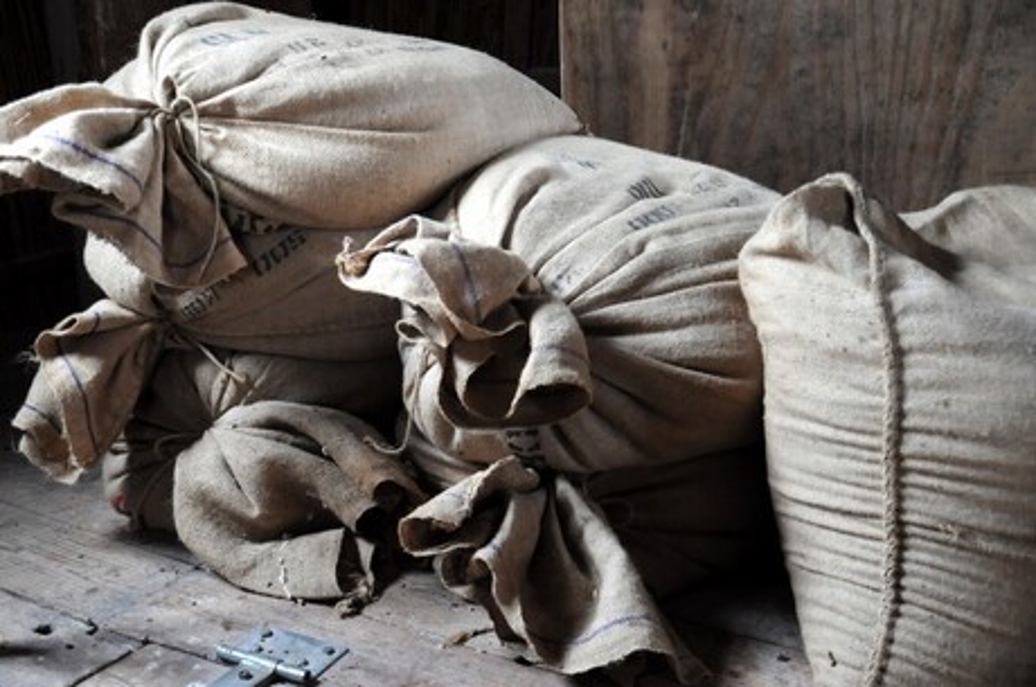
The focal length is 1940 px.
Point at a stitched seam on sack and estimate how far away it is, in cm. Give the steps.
Pixel: (890, 458)
Endpoints: (859, 188), (881, 683)
Size in pixels = √((881 - 859)² + (683 - 188)²) = 495 px
True size ≈ 59.0 cm
Distance = focal length · true size / size in pixels = 1940 · 59.0 / 495 = 231.2 cm
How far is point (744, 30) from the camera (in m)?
3.185
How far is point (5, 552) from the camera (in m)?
2.865
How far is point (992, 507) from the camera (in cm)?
223.8
